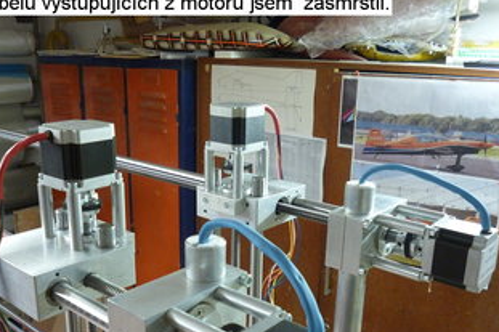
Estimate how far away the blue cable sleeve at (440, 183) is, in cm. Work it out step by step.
Edges: (363, 173), (491, 225)
True size: about 13.6 cm
Apparent size = sqrt((491 - 363)^2 + (225 - 173)^2) = 138 px
Focal length: about 520 px
Distance = focal length * true size / apparent size = 520 * 13.6 / 138 = 51.2 cm
